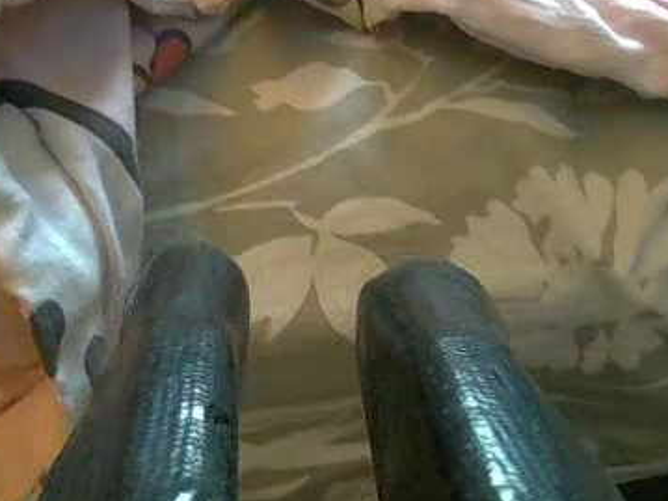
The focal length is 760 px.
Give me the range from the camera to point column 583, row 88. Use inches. approximately 11.0in
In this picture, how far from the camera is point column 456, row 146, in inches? approximately 10.9in
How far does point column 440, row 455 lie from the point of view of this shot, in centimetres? approximately 6.5cm
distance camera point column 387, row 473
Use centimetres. approximately 8.6cm
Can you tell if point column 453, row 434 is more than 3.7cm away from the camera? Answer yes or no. yes
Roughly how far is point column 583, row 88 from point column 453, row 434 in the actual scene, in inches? approximately 9.4in
